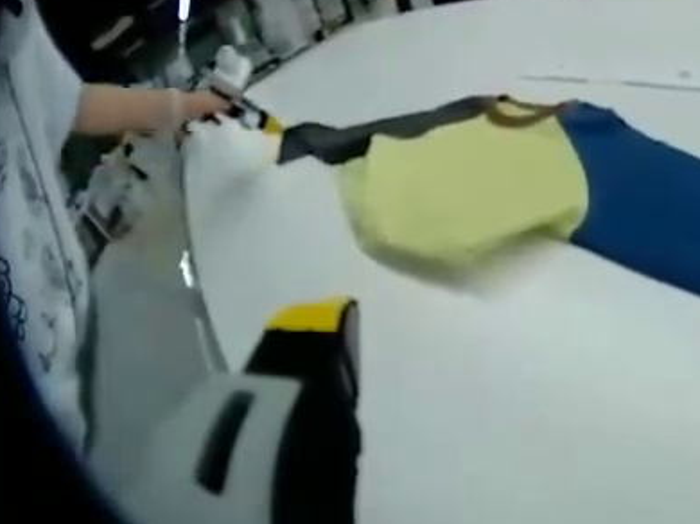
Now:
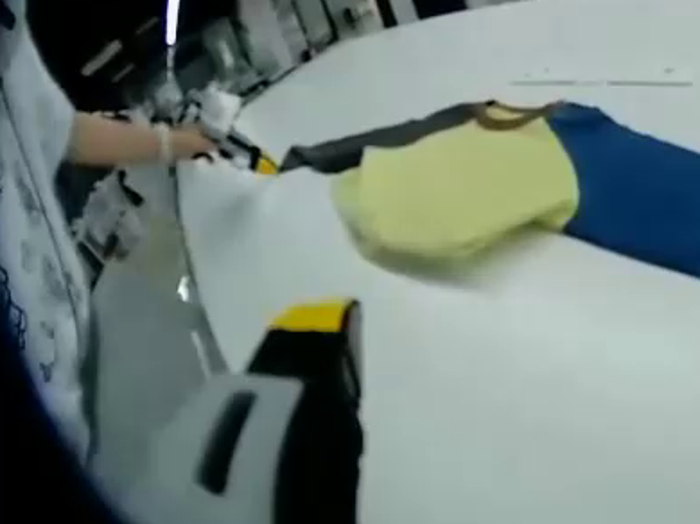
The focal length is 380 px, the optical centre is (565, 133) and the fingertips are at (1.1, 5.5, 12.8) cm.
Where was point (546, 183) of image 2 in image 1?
[555, 187]
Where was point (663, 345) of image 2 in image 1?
[666, 365]
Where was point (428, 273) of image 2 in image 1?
[431, 274]
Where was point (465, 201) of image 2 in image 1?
[472, 202]
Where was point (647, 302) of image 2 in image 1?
[652, 320]
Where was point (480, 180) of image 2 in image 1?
[487, 179]
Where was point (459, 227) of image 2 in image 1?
[464, 229]
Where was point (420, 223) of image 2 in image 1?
[425, 222]
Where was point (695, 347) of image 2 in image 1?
[698, 368]
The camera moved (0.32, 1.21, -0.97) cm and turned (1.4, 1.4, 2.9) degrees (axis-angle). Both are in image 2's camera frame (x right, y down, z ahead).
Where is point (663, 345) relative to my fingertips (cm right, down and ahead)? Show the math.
Match in image 1: (666, 365)
Lens distortion: too large to triangulate
Depth ≈ 19.9 cm
Right of the camera ≈ 5.9 cm
Down from the camera ≈ 12.8 cm
Offset = (right, down, depth) − fingertips = (5.9, 12.8, 19.9) − (1.1, 5.5, 12.8) = (4.8, 7.3, 7.1) cm
Between the fingers? no
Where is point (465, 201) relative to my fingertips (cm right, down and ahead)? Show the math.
Match in image 1: (472, 202)
Lens distortion: small
With the camera's turn undone = (472, 202) rotated by (-1.4, -1.4, -2.9) degrees = (466, 217)
Parallax in y = 217 − 201 = 16 px
Pixels from centre = 217 − 133 = 84 px
Depth = (focal length × move down − pixels from centre × move ahead) / parallax = (380 × 1.21 − 84 × (-0.97)) / 16 = (459.8 − (-81.48)) / 16 = 541.28 / 16 = 33.8 cm
Right of the camera ≈ -9.2 cm
Down from the camera ≈ 6.3 cm
Offset = (right, down, depth) − fingertips = (-9.2, 6.3, 33.8) − (1.1, 5.5, 12.8) = (-10.3, 0.8, 21.0) cm
Between the fingers? no
